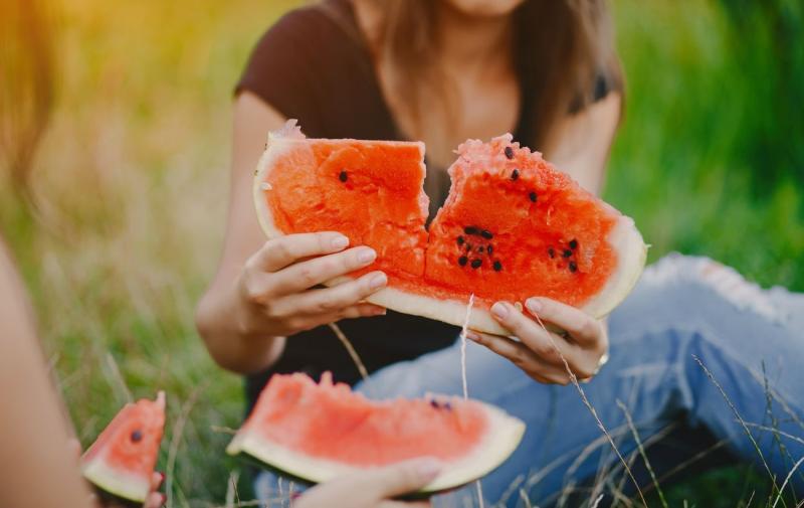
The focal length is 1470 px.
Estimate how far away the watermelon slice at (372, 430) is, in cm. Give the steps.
Opposite edges: (250, 415), (503, 462)
Physical span ≈ 16.3 cm
Span in pixels = √((503 - 250)² + (462 - 415)²) = 257 px
Distance from the camera = focal length × physical span / span in pixels = 1470 × 16.3 / 257 = 93.2 cm
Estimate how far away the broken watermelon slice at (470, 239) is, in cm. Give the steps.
Opposite edges: (253, 177), (643, 268)
Physical span ≈ 26.0 cm
Span in pixels = √((643 - 253)² + (268 - 177)²) = 400 px
Distance from the camera = focal length × physical span / span in pixels = 1470 × 26.0 / 400 = 95.5 cm
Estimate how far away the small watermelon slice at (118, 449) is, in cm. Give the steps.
Opposite edges: (159, 391), (136, 507)
Physical span ≈ 7.1 cm
Span in pixels = √((159 - 136)² + (507 - 391)²) = 118 px
Distance from the camera = focal length × physical span / span in pixels = 1470 × 7.1 / 118 = 88.4 cm
